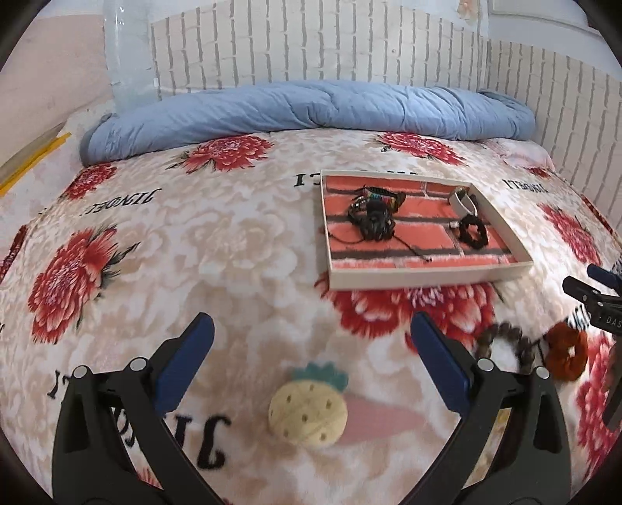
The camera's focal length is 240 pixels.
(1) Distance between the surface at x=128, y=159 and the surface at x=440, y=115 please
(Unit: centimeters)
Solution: 116.2 cm
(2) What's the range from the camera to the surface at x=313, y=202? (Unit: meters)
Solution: 0.397 m
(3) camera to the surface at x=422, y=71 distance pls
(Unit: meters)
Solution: 0.914 m
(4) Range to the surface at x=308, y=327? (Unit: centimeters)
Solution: 23.4 cm
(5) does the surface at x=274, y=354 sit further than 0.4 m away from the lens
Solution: nope
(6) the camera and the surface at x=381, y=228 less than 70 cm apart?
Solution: yep
